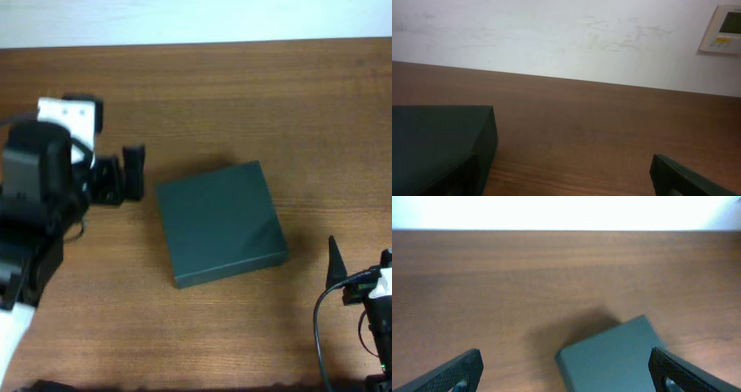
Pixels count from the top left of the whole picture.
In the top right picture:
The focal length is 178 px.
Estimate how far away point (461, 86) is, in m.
0.531
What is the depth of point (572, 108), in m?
0.464
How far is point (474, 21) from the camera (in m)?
0.578
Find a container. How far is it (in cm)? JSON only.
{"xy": [436, 136], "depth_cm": 22.4}
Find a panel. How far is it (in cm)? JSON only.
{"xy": [725, 27], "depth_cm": 48.8}
